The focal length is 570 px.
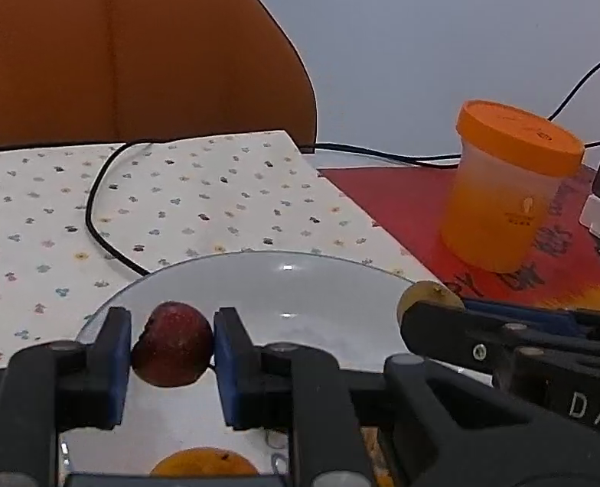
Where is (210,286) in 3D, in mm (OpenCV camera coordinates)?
(-42, 20, 268)

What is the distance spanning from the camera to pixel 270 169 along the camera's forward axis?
18.69 inches

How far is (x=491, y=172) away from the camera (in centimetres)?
38.2

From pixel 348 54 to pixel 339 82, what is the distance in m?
0.072

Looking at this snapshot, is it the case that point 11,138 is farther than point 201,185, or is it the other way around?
point 11,138

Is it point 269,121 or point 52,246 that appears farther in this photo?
point 269,121

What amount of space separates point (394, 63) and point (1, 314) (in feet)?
3.347

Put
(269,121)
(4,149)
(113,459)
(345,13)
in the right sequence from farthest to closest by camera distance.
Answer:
(345,13)
(269,121)
(4,149)
(113,459)

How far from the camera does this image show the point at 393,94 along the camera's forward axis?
1.142m

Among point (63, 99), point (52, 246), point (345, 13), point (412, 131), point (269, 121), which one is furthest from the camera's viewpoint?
point (345, 13)

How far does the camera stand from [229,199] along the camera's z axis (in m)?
0.413

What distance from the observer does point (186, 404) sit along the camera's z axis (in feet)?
0.763

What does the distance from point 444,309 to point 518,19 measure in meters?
0.832

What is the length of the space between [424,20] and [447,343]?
3.233 feet

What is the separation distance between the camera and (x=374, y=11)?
1.145m

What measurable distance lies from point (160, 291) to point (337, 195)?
0.233 m

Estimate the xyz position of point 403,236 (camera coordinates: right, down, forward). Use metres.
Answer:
(0.081, -0.004, 0.436)

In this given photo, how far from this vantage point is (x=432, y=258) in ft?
1.369

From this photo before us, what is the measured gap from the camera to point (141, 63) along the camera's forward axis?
1.945 ft

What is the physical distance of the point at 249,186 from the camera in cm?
44.1

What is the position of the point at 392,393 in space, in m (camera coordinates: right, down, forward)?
(0.017, 0.026, 0.097)

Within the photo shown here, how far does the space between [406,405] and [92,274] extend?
0.823 ft

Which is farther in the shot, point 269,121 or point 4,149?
point 269,121
